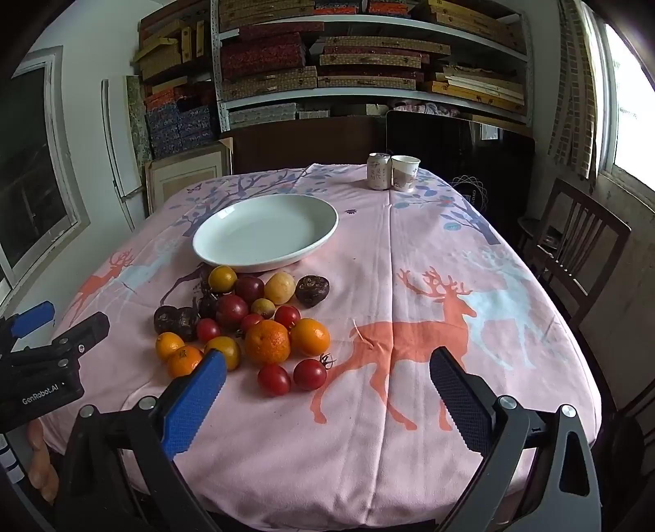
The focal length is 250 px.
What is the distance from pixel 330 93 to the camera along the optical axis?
108.0 cm

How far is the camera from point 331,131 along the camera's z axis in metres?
1.197

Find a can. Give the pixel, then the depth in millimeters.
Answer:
(379, 171), 580 millimeters

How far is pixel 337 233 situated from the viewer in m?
0.442

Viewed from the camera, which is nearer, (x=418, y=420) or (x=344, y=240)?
(x=418, y=420)

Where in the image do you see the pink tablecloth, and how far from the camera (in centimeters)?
(450,311), 28.4 centimeters

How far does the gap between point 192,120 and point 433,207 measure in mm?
1545

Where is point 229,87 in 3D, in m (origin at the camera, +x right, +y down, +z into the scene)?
(-0.558, -1.065, 1.017)

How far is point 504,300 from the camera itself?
0.933 feet

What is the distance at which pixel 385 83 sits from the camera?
40.29 inches

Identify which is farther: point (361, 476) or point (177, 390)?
point (361, 476)

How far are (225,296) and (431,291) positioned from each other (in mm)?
258

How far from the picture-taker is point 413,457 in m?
0.152

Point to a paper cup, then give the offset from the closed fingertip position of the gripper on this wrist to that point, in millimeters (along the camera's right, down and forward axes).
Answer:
(405,172), offset (185, -296, 430)

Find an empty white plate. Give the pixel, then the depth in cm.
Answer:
[266,231], 45.2 cm

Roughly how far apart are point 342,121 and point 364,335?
1.277 m

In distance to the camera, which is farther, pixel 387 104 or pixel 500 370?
pixel 387 104

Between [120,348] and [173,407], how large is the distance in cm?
30.6

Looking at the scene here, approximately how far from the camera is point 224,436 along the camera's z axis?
172 mm

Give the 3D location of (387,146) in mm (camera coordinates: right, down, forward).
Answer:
(297, -687, 1155)

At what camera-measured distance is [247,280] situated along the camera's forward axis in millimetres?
300

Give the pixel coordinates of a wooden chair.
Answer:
(573, 241)
